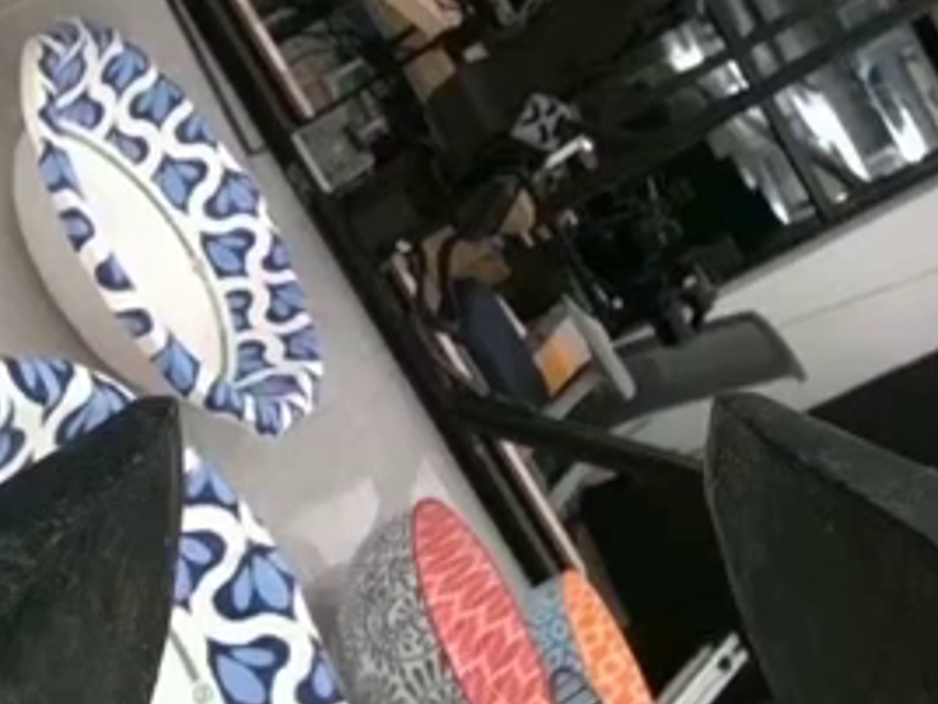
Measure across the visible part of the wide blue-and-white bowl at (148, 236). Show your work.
Actual size ~ 16.6 cm
Opposite edges: (21, 62), (291, 424)
Size in the image = sqrt((291 - 21)**2 + (424 - 62)**2) = 452 px
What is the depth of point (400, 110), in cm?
80.6
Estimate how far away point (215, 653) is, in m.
0.356
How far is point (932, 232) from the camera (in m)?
4.392
